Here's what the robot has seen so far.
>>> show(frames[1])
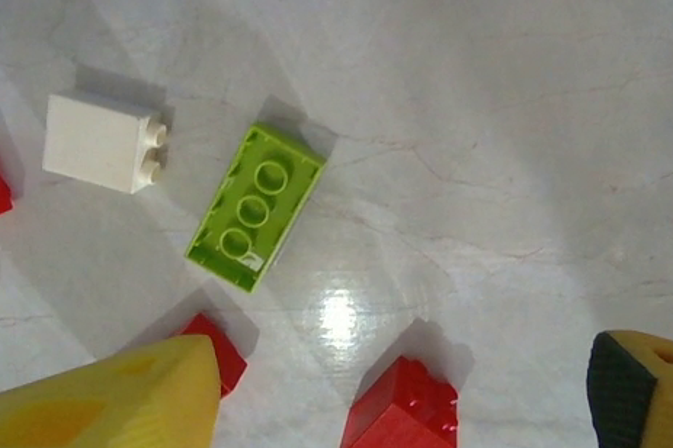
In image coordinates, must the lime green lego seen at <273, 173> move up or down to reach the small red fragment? Down
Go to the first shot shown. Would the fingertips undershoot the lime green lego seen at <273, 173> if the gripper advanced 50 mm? Yep
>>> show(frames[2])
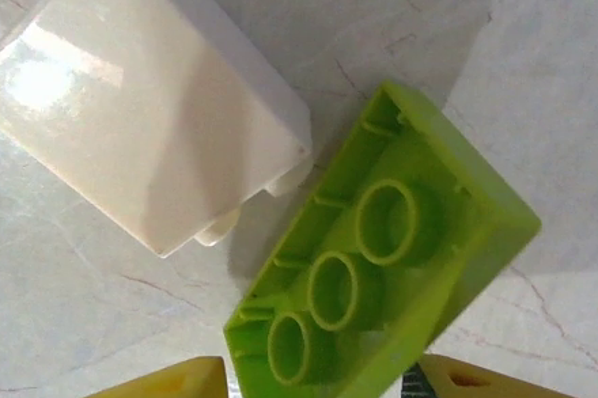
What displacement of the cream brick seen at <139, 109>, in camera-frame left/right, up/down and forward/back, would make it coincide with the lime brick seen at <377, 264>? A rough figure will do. Right 32 mm, down 20 mm, back 5 mm
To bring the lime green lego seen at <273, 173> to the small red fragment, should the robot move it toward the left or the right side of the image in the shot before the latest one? Right
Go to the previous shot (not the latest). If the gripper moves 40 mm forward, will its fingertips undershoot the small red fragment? Yep
